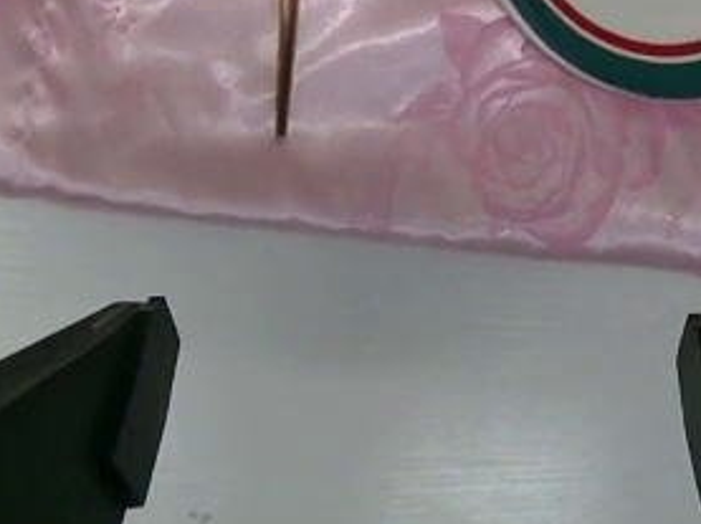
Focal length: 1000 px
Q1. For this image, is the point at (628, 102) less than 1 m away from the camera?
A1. Yes

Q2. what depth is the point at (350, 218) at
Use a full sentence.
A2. The distance between the lens and the point at (350, 218) is 0.414 m.

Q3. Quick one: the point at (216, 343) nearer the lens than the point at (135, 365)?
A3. No

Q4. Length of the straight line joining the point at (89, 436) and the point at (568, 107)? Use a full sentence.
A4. Going straight from the point at (89, 436) to the point at (568, 107) covers 0.332 m.

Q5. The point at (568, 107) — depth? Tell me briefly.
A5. The depth at the point at (568, 107) is 0.425 m.

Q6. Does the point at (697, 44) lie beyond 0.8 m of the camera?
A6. No

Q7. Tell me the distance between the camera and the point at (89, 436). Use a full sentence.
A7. The camera is separated from the point at (89, 436) by 0.132 m.

